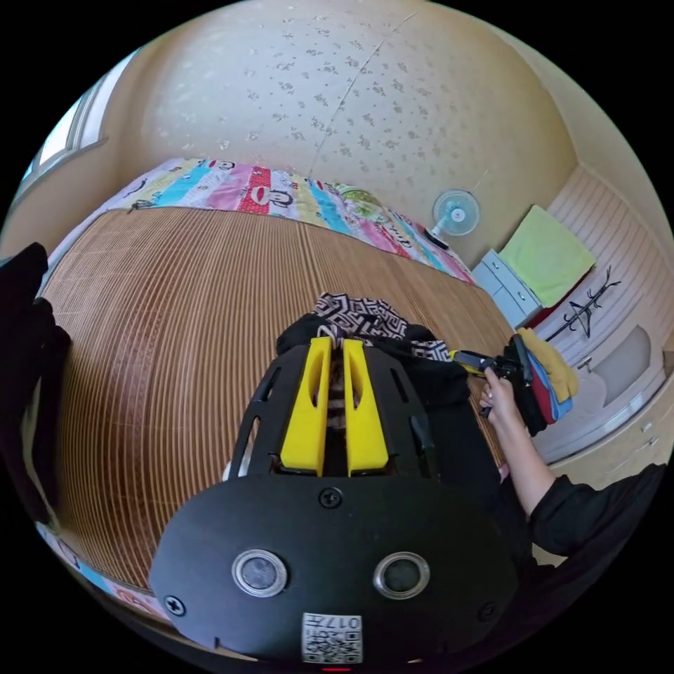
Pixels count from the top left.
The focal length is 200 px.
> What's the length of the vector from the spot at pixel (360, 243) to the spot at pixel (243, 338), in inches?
22.9 inches
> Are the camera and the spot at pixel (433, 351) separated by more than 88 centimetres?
nope
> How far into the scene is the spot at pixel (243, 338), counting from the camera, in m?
0.287 metres
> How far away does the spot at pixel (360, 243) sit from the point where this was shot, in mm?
685 millimetres
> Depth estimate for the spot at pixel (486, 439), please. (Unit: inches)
14.5 inches
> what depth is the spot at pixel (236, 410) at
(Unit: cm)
22.4 centimetres
